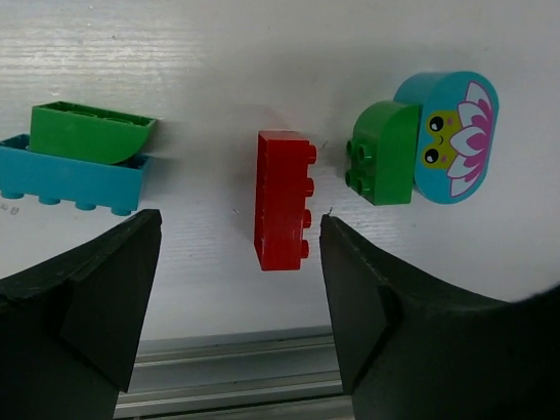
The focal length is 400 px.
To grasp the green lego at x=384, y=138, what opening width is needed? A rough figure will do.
33 mm
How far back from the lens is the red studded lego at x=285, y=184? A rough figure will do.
182 mm
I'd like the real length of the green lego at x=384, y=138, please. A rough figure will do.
51 mm
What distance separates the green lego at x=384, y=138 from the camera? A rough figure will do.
183 mm
